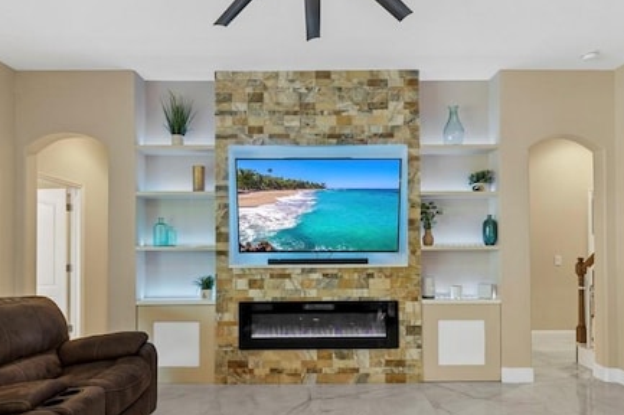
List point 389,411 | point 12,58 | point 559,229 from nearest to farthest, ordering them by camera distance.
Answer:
point 389,411
point 12,58
point 559,229

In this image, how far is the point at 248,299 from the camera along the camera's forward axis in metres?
4.94

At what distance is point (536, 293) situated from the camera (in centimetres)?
699

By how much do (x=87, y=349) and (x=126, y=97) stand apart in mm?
2535

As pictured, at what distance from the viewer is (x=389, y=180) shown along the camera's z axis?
4958 millimetres

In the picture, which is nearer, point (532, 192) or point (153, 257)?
point (153, 257)

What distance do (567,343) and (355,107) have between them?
14.1 ft

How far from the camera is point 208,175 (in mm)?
5348

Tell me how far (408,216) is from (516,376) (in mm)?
1846

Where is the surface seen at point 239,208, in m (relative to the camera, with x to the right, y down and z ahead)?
(-0.69, 0.02, 5.01)

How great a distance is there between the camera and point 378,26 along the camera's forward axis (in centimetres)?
414

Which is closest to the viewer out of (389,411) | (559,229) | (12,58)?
(389,411)

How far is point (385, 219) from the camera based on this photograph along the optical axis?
196 inches

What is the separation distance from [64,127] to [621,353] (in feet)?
18.8

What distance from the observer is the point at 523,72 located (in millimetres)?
5051

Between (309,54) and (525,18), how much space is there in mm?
1790

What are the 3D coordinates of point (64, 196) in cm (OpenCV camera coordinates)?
(-291, -11, 615)

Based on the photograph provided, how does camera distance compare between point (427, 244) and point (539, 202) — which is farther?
point (539, 202)

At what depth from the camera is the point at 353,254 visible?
4980 mm

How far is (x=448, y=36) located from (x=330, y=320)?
2.75 meters

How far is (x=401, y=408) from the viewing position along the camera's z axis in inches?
158

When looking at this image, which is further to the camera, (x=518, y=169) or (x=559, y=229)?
(x=559, y=229)

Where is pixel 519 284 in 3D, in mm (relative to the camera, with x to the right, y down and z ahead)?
(1998, 746, 4877)
